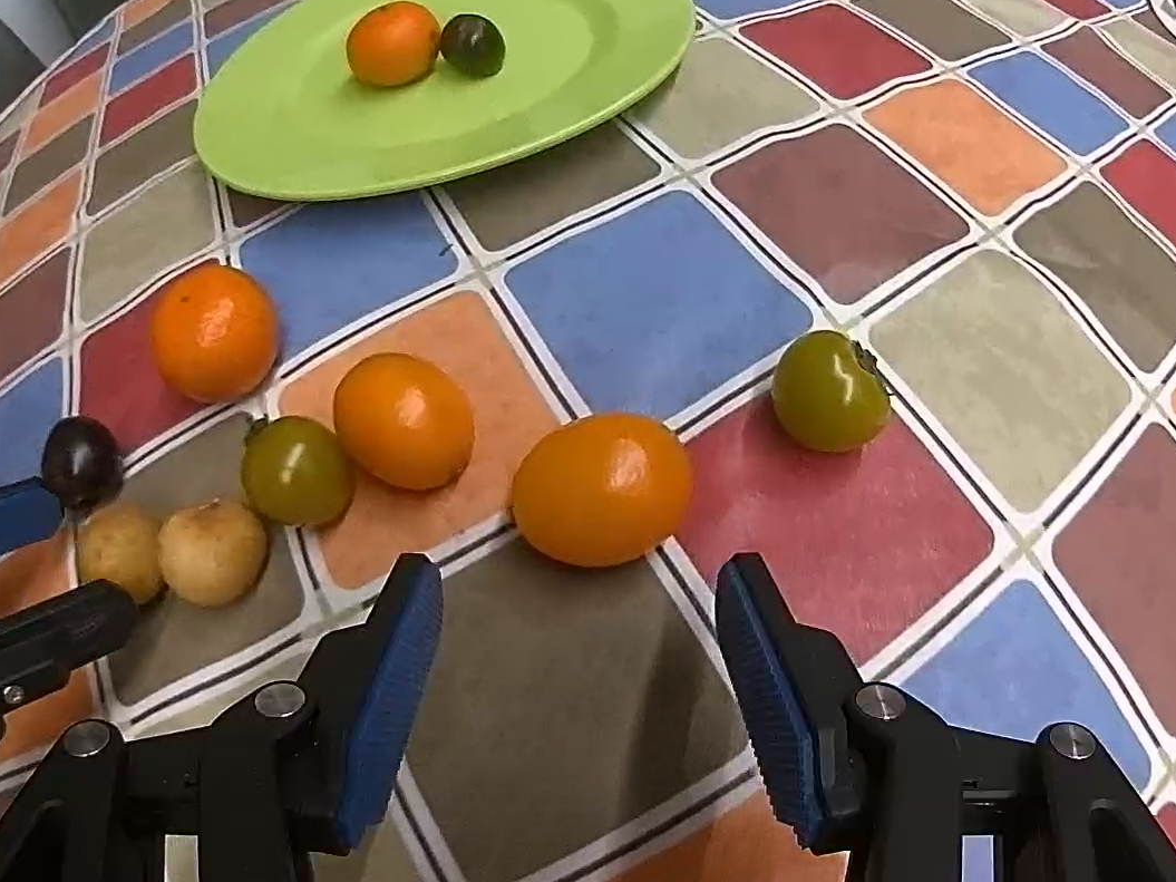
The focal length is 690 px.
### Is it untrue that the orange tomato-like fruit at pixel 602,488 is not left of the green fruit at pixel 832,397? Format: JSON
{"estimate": "yes"}

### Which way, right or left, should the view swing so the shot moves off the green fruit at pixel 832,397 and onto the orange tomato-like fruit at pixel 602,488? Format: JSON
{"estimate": "left"}

